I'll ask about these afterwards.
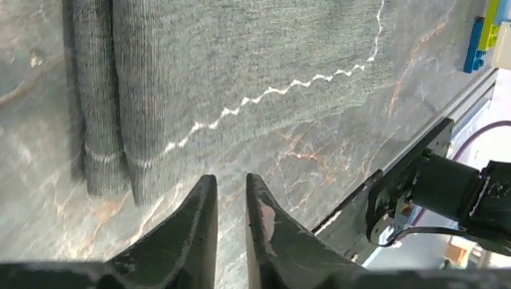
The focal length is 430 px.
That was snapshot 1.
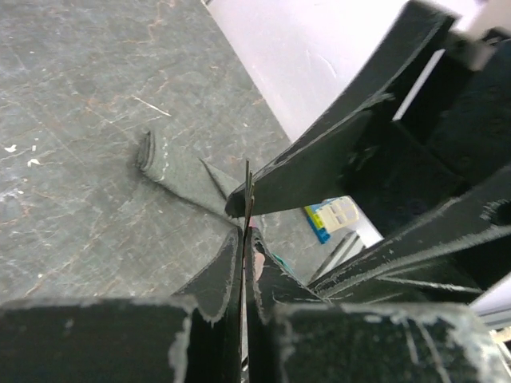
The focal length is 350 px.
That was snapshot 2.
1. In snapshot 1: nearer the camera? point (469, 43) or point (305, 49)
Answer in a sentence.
Looking at point (469, 43) and point (305, 49), what sits nearer the lens is point (305, 49).
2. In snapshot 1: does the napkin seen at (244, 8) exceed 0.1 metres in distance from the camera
yes
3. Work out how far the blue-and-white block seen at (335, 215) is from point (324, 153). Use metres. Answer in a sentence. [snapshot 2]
The distance separating the blue-and-white block seen at (335, 215) and point (324, 153) is roughly 0.555 metres.
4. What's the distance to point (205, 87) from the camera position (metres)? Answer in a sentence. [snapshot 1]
Point (205, 87) has a depth from the camera of 0.193 metres.
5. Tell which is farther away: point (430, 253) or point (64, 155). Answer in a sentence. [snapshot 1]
Between point (430, 253) and point (64, 155), the greater distance from the camera belongs to point (430, 253).
